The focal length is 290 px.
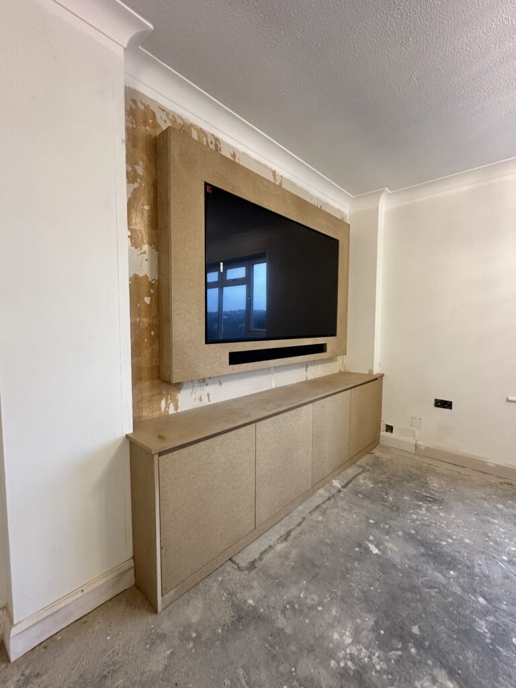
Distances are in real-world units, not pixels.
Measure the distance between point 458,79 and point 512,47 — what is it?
0.23 meters

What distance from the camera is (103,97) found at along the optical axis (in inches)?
50.9

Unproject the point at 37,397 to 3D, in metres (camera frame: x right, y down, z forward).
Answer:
(-0.88, 0.21, 1.17)

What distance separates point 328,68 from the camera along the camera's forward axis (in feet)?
5.02

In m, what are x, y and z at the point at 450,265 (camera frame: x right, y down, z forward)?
(1.84, -0.75, 2.79)

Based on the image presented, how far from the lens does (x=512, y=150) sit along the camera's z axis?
7.51 feet

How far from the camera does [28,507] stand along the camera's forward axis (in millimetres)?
1166

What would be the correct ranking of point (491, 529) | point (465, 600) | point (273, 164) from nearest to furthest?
point (465, 600) → point (491, 529) → point (273, 164)

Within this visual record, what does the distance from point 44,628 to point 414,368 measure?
324 cm

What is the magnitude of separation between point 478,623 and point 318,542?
774 millimetres

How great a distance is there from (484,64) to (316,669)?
2.85m

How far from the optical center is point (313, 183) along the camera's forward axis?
2740 mm

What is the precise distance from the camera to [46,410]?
1.19m

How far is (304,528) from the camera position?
1898 mm

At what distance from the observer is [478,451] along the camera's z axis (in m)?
2.70

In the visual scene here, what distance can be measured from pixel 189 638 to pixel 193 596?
0.66 feet

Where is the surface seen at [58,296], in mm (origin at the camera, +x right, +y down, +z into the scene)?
(-824, -196, 1208)

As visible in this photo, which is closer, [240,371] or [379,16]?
[379,16]

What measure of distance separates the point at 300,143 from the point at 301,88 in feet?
1.78

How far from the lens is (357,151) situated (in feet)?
7.50

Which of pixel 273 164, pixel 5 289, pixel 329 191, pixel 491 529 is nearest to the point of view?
pixel 5 289

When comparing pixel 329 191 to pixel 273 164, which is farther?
pixel 329 191

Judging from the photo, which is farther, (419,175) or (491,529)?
(419,175)
